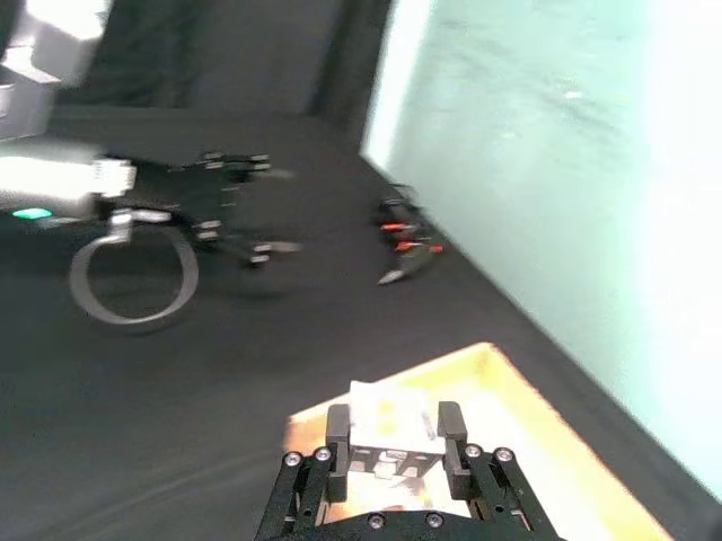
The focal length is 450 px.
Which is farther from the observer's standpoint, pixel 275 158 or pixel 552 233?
pixel 552 233

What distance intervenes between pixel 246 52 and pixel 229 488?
2.411ft

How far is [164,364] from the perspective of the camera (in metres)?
0.355

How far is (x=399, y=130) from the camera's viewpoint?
1.104 m

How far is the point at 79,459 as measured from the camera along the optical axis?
11.27 inches

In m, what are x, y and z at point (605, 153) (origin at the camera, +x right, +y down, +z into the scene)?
(0.385, -0.185, 0.693)

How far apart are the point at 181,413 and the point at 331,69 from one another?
76.7 cm

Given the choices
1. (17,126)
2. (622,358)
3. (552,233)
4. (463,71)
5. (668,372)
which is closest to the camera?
(17,126)

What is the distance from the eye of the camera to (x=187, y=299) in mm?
413

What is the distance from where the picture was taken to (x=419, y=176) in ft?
3.515

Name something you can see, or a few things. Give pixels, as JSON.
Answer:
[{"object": "bracket", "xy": [389, 420]}]

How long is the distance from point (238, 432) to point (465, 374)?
21.3 cm

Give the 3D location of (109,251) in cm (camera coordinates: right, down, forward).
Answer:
(-24.6, -1.9, 43.4)

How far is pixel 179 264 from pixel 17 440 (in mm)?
202

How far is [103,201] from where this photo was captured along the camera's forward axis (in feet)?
1.025

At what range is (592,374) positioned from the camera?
77.0 cm

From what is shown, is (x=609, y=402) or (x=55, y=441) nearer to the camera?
(x=55, y=441)

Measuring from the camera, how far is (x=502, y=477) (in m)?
0.134
